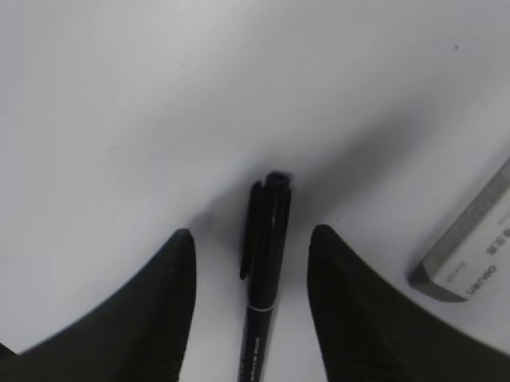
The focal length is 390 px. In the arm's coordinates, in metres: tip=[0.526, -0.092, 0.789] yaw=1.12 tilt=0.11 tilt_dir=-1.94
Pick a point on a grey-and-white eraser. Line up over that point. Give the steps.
Grey-and-white eraser: pixel (471, 247)
Going straight down, the gripper lands at: (254, 246)
Error right in the picture: about 0.065 m
Error up in the picture: about 0.006 m
Picture right, in the arm's axes = (cos(yaw), sin(yaw)) = (cos(1.12), sin(1.12)) = (0.436, 0.900)
Picture up, in the arm's axes = (-sin(yaw), cos(yaw)) = (-0.900, 0.436)
Move = error right * picture right + error up * picture up = 0.065 * (0.436, 0.900) + 0.006 * (-0.900, 0.436) = (0.023, 0.061) m
Goal = tip + move = (0.526, -0.092) + (0.023, 0.061) = (0.549, -0.031) m
Length of the move = sqrt(0.023^2 + 0.061^2) = 0.065 m
Lined up before moving (within 0.02 m)? 0.065 >= 0.02, so no
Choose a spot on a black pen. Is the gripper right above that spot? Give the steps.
Black pen: pixel (266, 263)
Going straight down, the gripper lands at: (254, 246)
Error right in the picture: about 0.004 m
Error up in the picture: about -0.007 m
Picture right, in the arm's axes = (cos(yaw), sin(yaw)) = (cos(1.12), sin(1.12)) = (0.436, 0.900)
Picture up, in the arm's axes = (-sin(yaw), cos(yaw)) = (-0.900, 0.436)
Move = error right * picture right + error up * picture up = 0.004 * (0.436, 0.900) + (-0.007) * (-0.900, 0.436) = (0.008, 0.001) m
Goal = tip + move = (0.526, -0.092) + (0.008, 0.001) = (0.534, -0.091) m
Length of the move = sqrt(0.008^2 + 0.001^2) = 0.008 m
Lined up (within 0.02 m)? 0.008 < 0.02, so yes
